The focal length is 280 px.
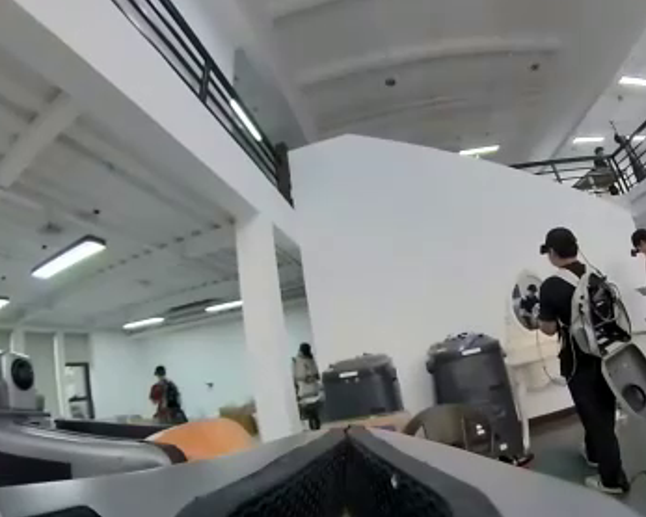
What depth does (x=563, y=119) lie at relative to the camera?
481.0cm

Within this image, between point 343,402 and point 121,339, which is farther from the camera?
point 121,339

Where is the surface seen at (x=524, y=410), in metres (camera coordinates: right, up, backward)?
(1.578, -1.160, -1.699)

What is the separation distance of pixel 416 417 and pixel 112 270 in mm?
3730

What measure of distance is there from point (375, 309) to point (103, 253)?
297.5cm

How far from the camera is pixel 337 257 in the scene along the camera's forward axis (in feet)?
9.185

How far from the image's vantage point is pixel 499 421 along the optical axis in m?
1.470

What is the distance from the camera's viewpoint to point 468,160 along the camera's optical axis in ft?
9.080

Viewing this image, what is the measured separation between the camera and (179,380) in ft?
17.005

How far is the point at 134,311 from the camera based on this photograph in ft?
16.068

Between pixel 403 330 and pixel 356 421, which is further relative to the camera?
pixel 403 330

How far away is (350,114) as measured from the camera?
5.427m

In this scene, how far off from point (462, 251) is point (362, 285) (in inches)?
40.62

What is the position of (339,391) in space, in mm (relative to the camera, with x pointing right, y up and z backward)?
(110, -919, -1806)

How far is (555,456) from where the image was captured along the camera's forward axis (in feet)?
4.422

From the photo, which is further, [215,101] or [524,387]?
[215,101]

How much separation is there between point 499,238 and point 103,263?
4361 millimetres

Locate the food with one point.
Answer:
[203, 436]
